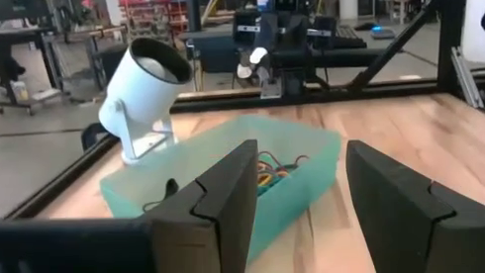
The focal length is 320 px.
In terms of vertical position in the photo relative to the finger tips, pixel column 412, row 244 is further down.
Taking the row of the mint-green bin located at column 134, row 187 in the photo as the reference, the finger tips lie above it.
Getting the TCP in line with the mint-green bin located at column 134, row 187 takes 17.5 cm to the left and 17.0 cm down.
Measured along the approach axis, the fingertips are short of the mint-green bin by 21.8 cm.
